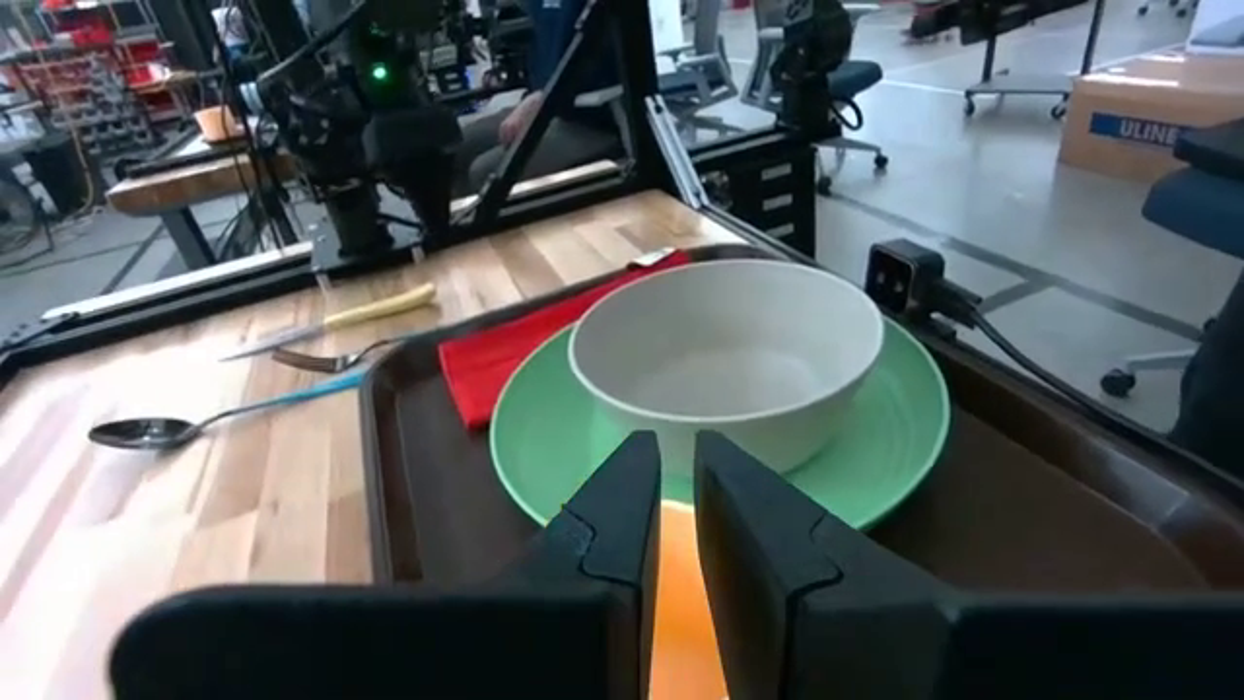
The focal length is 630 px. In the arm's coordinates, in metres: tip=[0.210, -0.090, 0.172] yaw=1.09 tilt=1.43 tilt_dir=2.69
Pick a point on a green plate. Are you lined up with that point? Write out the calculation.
Green plate: pixel (554, 436)
Spot straight below the gripper: below the image
Gap right in the image ≈ -0.081 m
Gap up in the image ≈ 0.233 m
Image right, in the arm's axes = (cos(yaw), sin(yaw)) = (cos(1.09), sin(1.09)) = (0.462, 0.887)
Image up, in the arm's axes = (-sin(yaw), cos(yaw)) = (-0.887, 0.462)
Move = gap right * image right + gap up * image up = -0.081 * (0.462, 0.887) + 0.233 * (-0.887, 0.462) = (-0.244, 0.036) m
New position = tip + move = (0.210, -0.090) + (-0.244, 0.036) = (-0.034, -0.054) m
Distance to move = sqrt((-0.244)^2 + 0.036^2) = 0.247 m
Lined up (within 0.02 m)? 0.247 >= 0.02, so no
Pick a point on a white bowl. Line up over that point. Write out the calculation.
White bowl: pixel (727, 347)
Spot straight below the gripper: below the image
Gap right in the image ≈ 0.036 m
Gap up in the image ≈ 0.299 m
Image right, in the arm's axes = (cos(yaw), sin(yaw)) = (cos(1.09), sin(1.09)) = (0.462, 0.887)
Image up, in the arm's axes = (-sin(yaw), cos(yaw)) = (-0.887, 0.462)
Move = gap right * image right + gap up * image up = 0.036 * (0.462, 0.887) + 0.299 * (-0.887, 0.462) = (-0.249, 0.170) m
New position = tip + move = (0.210, -0.090) + (-0.249, 0.170) = (-0.039, 0.080) m
Distance to move = sqrt((-0.249)^2 + 0.170^2) = 0.301 m
Already lined up (within 0.02 m)? 0.301 >= 0.02, so no
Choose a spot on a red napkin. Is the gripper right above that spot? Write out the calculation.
Red napkin: pixel (481, 358)
Spot straight below the gripper: below the image
Gap right in the image ≈ -0.154 m
Gap up in the image ≈ 0.352 m
Image right, in the arm's axes = (cos(yaw), sin(yaw)) = (cos(1.09), sin(1.09)) = (0.462, 0.887)
Image up, in the arm's axes = (-sin(yaw), cos(yaw)) = (-0.887, 0.462)
Move = gap right * image right + gap up * image up = -0.154 * (0.462, 0.887) + 0.352 * (-0.887, 0.462) = (-0.383, 0.026) m
New position = tip + move = (0.210, -0.090) + (-0.383, 0.026) = (-0.173, -0.064) m
Distance to move = sqrt((-0.383)^2 + 0.026^2) = 0.384 m
Lined up (within 0.02 m)? 0.384 >= 0.02, so no
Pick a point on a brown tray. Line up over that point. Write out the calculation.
Brown tray: pixel (1046, 508)
Spot straight below the gripper: below the image
Gap right in the image ≈ 0.168 m
Gap up in the image ≈ 0.147 m
Image right, in the arm's axes = (cos(yaw), sin(yaw)) = (cos(1.09), sin(1.09)) = (0.462, 0.887)
Image up, in the arm's axes = (-sin(yaw), cos(yaw)) = (-0.887, 0.462)
Move = gap right * image right + gap up * image up = 0.168 * (0.462, 0.887) + 0.147 * (-0.887, 0.462) = (-0.053, 0.217) m
New position = tip + move = (0.210, -0.090) + (-0.053, 0.217) = (0.157, 0.127) m
Distance to move = sqrt((-0.053)^2 + 0.217^2) = 0.223 m
Already lined up (within 0.02 m)? 0.223 >= 0.02, so no
